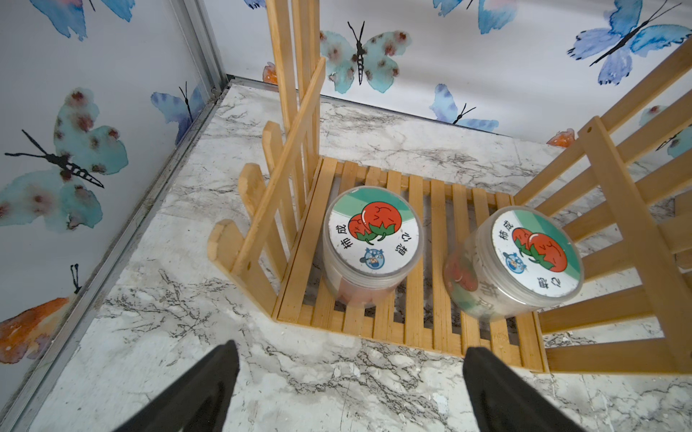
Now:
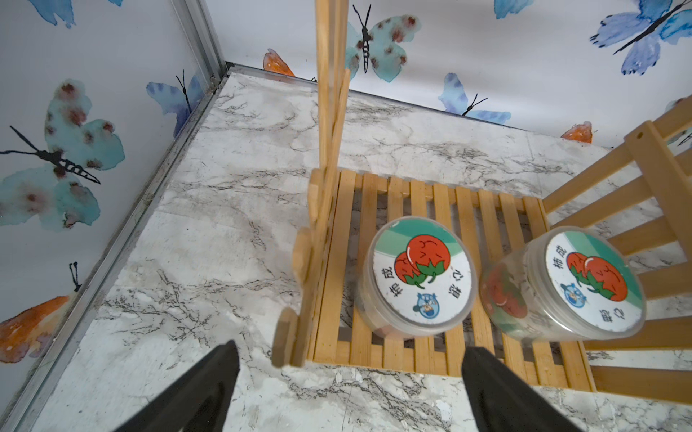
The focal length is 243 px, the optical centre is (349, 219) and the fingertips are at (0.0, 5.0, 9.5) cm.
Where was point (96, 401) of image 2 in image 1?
[96, 398]
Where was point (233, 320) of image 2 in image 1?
[232, 318]
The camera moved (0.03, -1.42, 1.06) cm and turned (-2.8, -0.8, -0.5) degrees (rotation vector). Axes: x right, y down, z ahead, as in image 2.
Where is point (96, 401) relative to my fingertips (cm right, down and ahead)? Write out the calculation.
Match in image 1: (96, 398)
Lens distortion: small
Corrected for the turn = (96, 398) rotated by (2.8, 0.8, 0.5) degrees = (110, 376)
Disparity in y = 376 - 401 = -25 px
Pixels from centre = 376 - 219 = 157 px
Depth = (focal length * move down - pixels from centre * move ahead) / disparity = (243 * (-1.42) - 157 * 1.06) / (-25) = (-345.06 - 166.42) / (-25) = -511.48 / (-25) = 20.5 cm
Right of the camera: about -21.5 cm
Down from the camera: about 14.4 cm
Offset = (right, down, depth) - fingertips = (-21.5, 14.4, 20.5) - (0.0, 5.0, 9.5) = (-21.5, 9.4, 11.0) cm
Would closing now pinch that exact spot? no
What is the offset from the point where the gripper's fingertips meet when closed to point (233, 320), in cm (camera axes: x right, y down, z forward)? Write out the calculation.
Match in image 1: (232, 318)
Lens distortion: small
Corrected for the turn = (232, 318) rotated by (2.8, 0.8, 0.5) degrees = (237, 303)
Disparity in y = 303 - 320 = -17 px
Pixels from centre = 303 - 219 = 84 px
Depth = (focal length * move down - pixels from centre * move ahead) / disparity = (243 * (-1.42) - 84 * 1.06) / (-17) = (-345.06 - 89.04) / (-17) = -434.1 / (-17) = 25.5 cm
Right of the camera: about -12.2 cm
Down from the camera: about 10.0 cm
Offset = (right, down, depth) - fingertips = (-12.2, 10.0, 25.5) - (0.0, 5.0, 9.5) = (-12.2, 5.0, 16.0) cm
Would closing now pinch that exact spot? no
